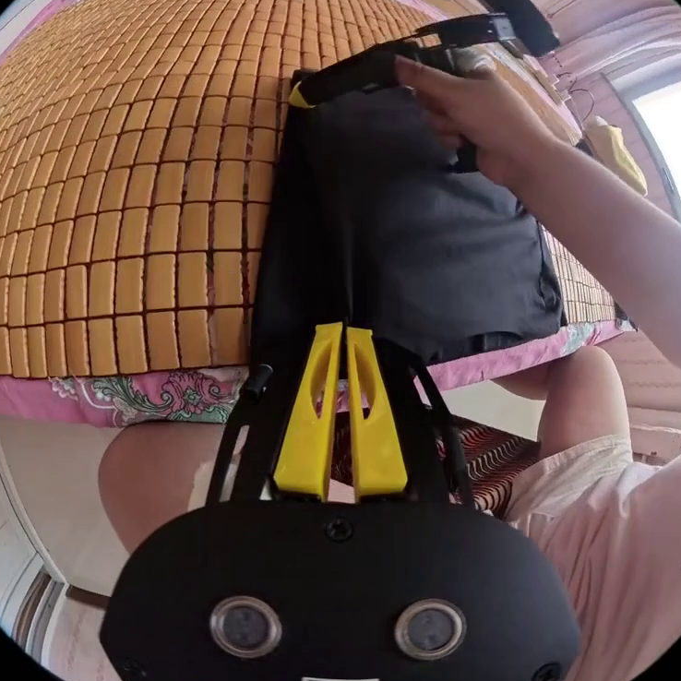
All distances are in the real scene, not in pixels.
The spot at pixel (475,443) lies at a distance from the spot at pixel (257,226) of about 42.6 centimetres.
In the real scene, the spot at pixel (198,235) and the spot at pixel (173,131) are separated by 9.5 centimetres, point to point.
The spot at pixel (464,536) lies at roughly 4.4 centimetres from the camera.
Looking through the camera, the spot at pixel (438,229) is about 19.3 centimetres away.
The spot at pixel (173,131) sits 12.9 centimetres from the camera.
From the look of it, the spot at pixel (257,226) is 15.5 centimetres from the camera.
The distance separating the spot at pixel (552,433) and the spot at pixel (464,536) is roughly 41.8 centimetres.
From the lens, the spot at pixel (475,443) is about 37.4 centimetres away.
